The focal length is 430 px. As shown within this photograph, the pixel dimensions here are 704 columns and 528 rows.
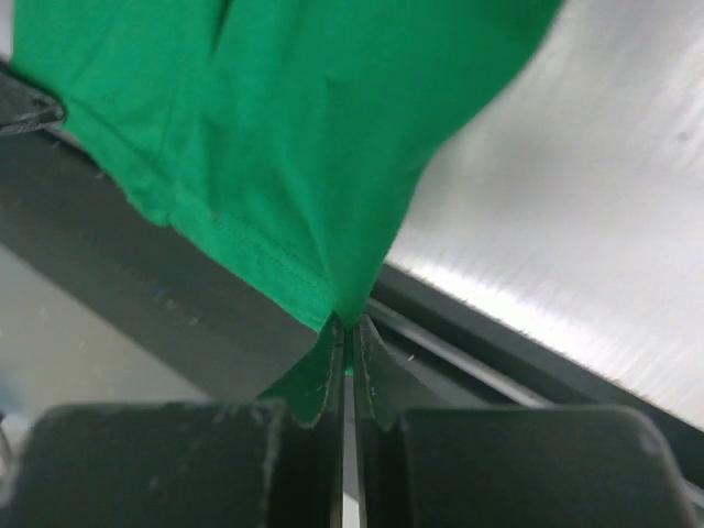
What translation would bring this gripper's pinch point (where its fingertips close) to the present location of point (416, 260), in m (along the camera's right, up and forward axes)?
(0.027, 0.022, 0.028)

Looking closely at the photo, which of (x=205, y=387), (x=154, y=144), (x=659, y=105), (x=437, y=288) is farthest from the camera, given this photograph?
(x=205, y=387)

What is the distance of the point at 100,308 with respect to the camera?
12.32 inches

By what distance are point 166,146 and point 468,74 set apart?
14.6 centimetres

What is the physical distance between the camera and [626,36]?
0.117m

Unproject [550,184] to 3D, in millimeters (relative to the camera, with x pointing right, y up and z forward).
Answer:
(65, 28, 142)

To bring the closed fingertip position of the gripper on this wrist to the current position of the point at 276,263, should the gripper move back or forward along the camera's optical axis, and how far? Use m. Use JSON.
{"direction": "forward", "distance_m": 0.053}

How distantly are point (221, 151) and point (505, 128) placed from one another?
0.122 meters

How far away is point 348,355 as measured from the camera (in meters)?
0.105

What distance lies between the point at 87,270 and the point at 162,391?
0.341 ft

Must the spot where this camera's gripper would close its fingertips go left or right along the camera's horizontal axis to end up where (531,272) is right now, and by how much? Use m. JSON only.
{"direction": "right", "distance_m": 0.066}

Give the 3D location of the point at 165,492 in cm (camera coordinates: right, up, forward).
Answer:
(-1.4, -1.6, 3.1)

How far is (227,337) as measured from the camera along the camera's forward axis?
0.258 m

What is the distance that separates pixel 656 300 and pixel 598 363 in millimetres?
33

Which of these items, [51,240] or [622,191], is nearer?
[622,191]

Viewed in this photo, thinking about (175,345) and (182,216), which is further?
(175,345)

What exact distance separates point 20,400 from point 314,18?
0.537m

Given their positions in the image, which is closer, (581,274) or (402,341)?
(581,274)

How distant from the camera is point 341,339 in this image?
0.384 feet

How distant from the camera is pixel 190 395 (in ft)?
1.009

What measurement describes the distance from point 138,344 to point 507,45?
0.298m

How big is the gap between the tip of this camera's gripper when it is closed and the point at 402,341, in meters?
0.058

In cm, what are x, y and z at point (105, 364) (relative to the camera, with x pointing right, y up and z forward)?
(-20.4, -7.7, 35.0)

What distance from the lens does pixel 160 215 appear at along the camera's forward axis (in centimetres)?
23.1

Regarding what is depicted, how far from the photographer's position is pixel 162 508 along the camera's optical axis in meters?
0.030

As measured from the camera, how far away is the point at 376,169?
0.525 feet

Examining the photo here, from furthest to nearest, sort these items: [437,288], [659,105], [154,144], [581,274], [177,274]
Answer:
[177,274], [154,144], [437,288], [581,274], [659,105]
